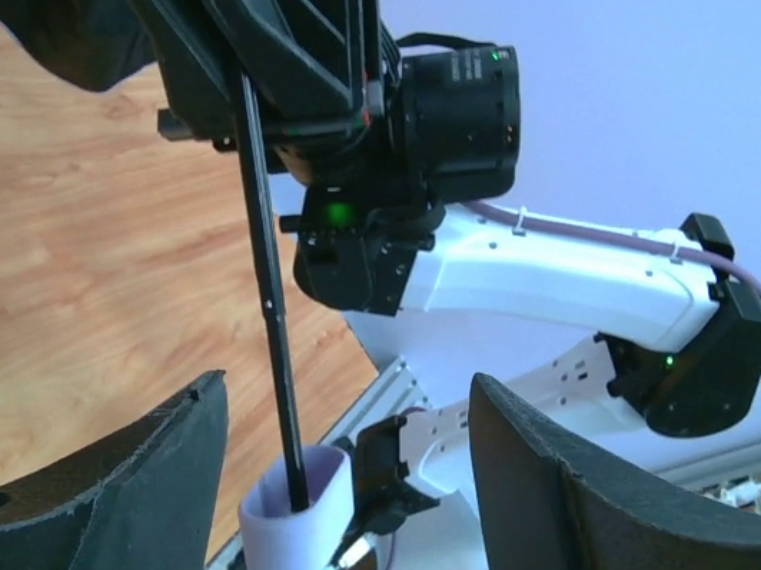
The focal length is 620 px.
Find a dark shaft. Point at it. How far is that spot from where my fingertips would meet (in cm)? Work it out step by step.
Where the fingertips would meet: at (347, 384), depth ≈ 14.9 cm
Dark shaft: at (251, 149), depth ≈ 18.5 cm
Ahead = object depth − fingertip depth = 18.5 − 14.9 = 3.6 cm
Right of the fingertips ≈ -2.9 cm
Down from the fingertips ≈ -6.6 cm
Straight-line distance = √(ahead² + right² + down²) = √(3.6² + (-2.9)² + (-6.6)²) = 8.1 cm
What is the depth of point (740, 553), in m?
0.05
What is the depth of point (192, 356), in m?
0.60
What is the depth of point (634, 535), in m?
0.06
